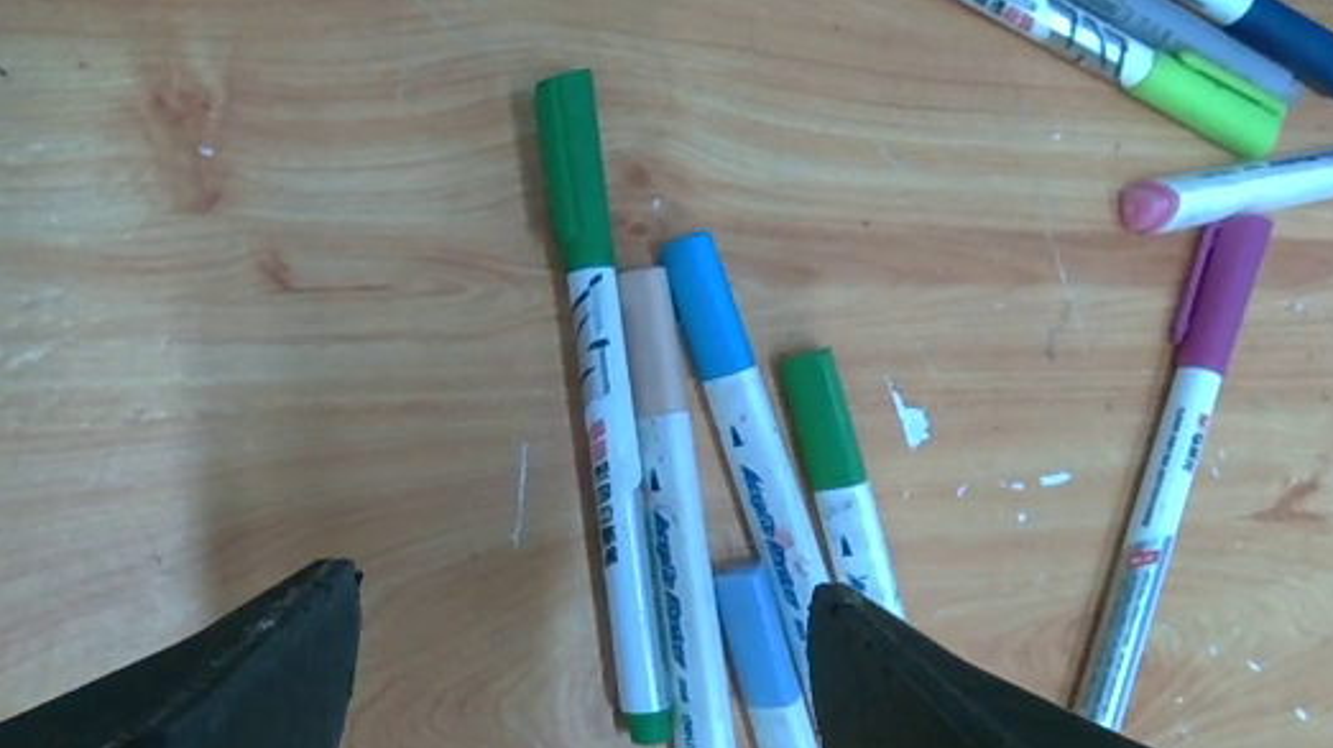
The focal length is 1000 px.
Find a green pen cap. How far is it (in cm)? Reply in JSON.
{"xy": [1201, 95], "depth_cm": 24.0}
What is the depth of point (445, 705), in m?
0.207
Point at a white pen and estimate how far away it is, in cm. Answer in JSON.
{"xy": [680, 542], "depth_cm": 20.9}
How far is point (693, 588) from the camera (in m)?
0.210
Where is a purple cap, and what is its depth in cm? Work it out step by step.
Location: (1229, 256)
Edge pixels: (1194, 365), (1243, 214)
Apparent span = sqrt((1243 - 1194)**2 + (365 - 214)**2) = 159 px
Real span ~ 4.1 cm
Distance from the camera = focal length * real span / apparent span = 1000 * 4.1 / 159 = 25.8 cm
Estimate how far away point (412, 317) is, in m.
0.204
